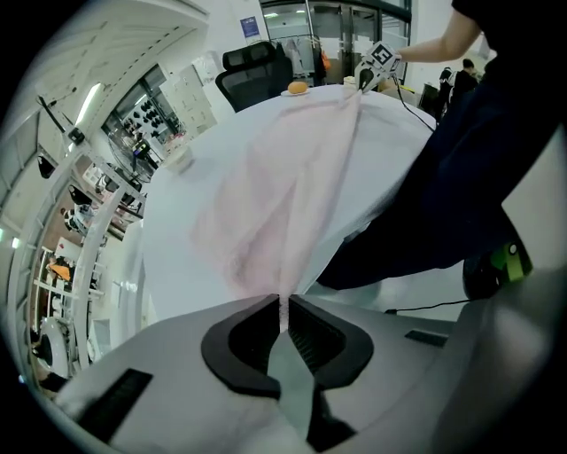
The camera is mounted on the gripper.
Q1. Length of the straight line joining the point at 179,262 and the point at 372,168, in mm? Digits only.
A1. 372

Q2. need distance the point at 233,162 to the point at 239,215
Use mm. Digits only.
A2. 156

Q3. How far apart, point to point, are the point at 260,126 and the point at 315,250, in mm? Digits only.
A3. 397

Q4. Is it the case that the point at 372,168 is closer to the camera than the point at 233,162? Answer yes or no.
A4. Yes.

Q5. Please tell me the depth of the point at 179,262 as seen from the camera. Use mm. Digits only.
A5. 187

